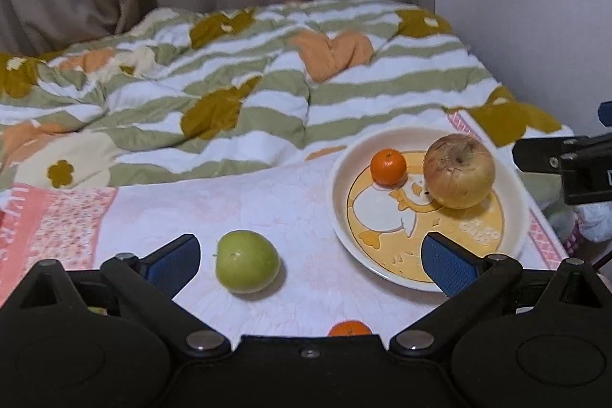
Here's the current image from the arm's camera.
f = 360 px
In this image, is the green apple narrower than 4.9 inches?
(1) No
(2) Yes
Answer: 2
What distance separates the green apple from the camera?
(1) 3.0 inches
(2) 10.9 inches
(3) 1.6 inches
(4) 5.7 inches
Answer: 2
